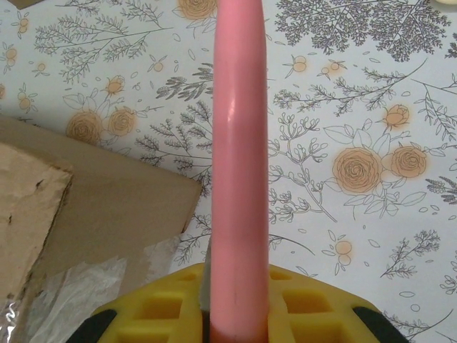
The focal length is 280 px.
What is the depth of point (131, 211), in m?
0.147
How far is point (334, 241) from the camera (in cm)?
23.2
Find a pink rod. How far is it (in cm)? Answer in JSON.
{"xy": [238, 314], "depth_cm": 5.9}
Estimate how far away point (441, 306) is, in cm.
21.5
